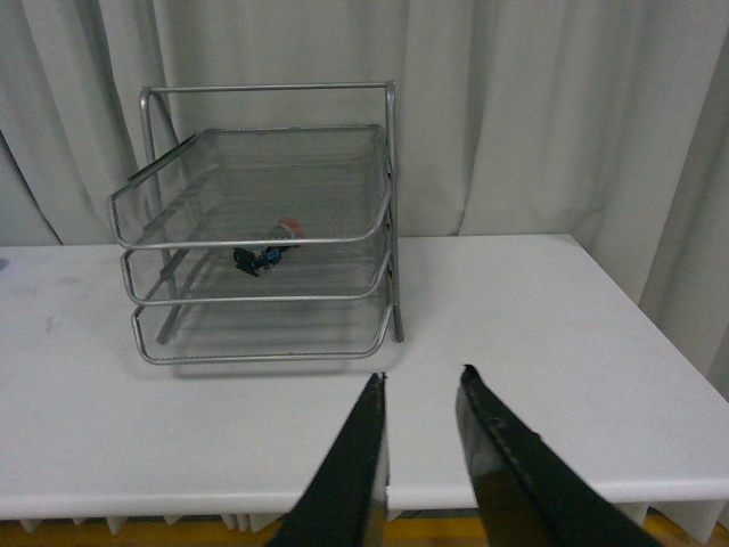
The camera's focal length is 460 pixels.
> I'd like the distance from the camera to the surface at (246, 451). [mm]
404 mm.
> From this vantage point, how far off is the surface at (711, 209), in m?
0.675 m.
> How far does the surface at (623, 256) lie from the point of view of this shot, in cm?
70.4 cm.
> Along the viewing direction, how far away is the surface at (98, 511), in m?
0.366 m.
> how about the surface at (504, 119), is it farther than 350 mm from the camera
Yes.
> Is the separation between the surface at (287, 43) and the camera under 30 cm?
No.
